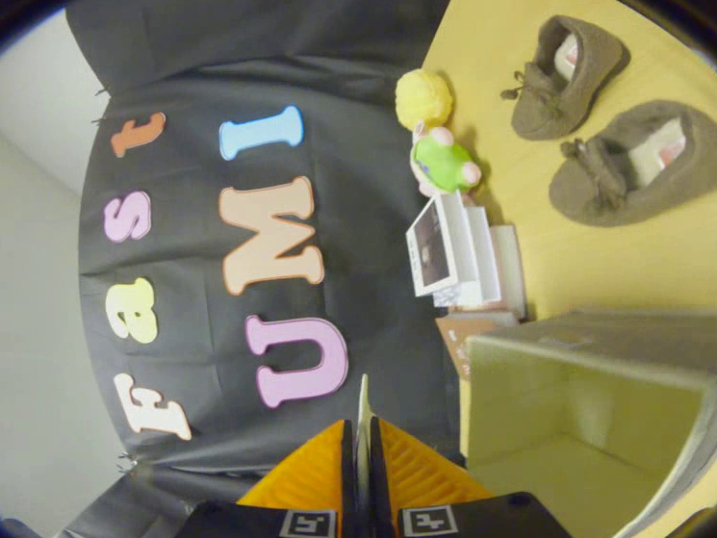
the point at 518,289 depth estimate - 18.1 inches
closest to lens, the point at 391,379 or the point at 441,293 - the point at 441,293
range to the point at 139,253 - 34.7 inches
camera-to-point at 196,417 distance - 34.0 inches
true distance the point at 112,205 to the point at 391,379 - 48.1 inches
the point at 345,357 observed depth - 35.8 inches
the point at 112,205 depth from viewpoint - 34.8 inches
